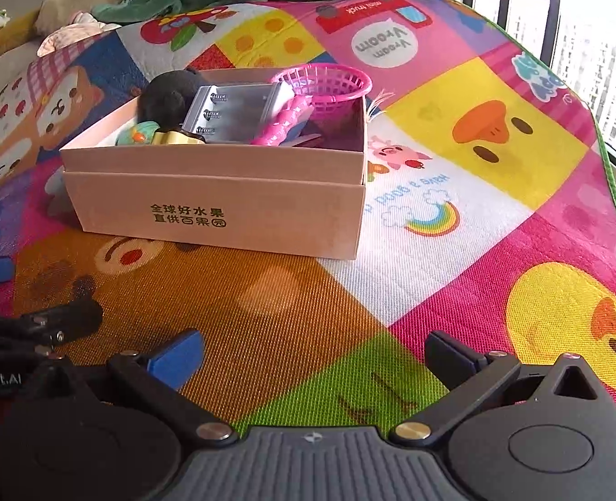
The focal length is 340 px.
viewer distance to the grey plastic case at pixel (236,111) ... 0.223 m
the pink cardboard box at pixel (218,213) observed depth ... 0.188 m
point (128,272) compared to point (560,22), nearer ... Point (128,272)
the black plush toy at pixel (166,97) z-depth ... 0.236 m
